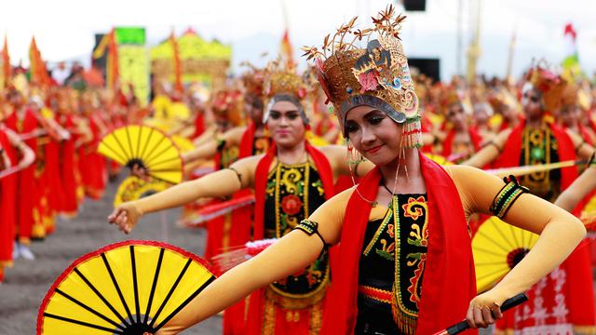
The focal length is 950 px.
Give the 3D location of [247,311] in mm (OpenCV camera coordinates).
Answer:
(-291, 825, 5473)

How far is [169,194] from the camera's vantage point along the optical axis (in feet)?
15.0

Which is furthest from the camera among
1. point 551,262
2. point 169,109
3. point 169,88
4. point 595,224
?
point 169,88

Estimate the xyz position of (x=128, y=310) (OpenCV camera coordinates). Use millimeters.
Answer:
(-541, 458, 3055)

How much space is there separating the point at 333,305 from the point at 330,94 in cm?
75

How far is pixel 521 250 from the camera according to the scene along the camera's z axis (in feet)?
15.7

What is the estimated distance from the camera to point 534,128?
7.05 meters

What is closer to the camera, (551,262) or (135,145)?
(551,262)

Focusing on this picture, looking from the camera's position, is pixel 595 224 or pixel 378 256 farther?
pixel 595 224

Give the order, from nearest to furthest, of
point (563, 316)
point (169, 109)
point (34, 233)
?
point (563, 316)
point (34, 233)
point (169, 109)

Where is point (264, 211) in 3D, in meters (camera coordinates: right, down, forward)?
(-0.19, 0.25, 5.31)

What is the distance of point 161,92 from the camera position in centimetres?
2836

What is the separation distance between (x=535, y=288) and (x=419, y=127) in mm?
3460

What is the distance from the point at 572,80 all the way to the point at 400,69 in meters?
5.32

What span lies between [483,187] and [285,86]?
2.62 m

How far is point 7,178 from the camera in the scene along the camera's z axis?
9.44 metres

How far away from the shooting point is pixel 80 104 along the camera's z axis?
1953 cm

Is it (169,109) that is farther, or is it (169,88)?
(169,88)

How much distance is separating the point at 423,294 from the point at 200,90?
54.8ft

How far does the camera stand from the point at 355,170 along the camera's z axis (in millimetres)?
4988

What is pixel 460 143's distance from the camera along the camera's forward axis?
10.8 m

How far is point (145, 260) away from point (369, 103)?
36.2 inches

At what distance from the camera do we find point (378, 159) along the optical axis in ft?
10.8
